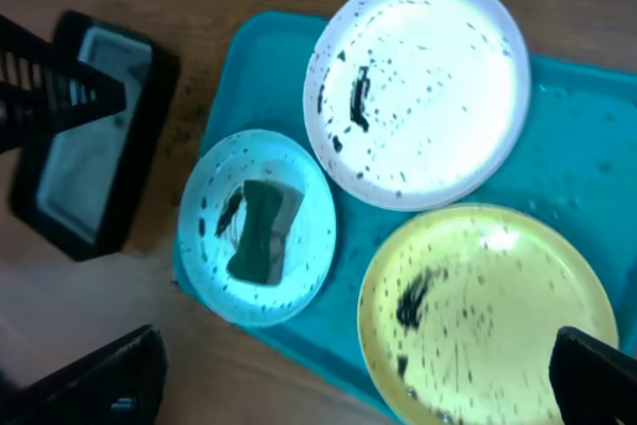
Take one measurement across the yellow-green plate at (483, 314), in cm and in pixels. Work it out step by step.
Real size ~ 18.9 cm
Edge pixels: (357, 314), (614, 314)
Size in pixels = 614 - 357 = 257 px
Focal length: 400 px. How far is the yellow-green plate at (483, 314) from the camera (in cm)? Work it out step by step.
Distance from the camera = focal length * real size / size in pixels = 400 * 18.9 / 257 = 29.4 cm
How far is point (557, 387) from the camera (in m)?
0.092
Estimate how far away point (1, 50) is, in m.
0.173
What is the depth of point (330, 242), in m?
0.367
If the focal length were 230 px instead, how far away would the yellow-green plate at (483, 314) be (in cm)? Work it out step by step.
Distance from the camera = focal length * real size / size in pixels = 230 * 18.9 / 257 = 16.9 cm
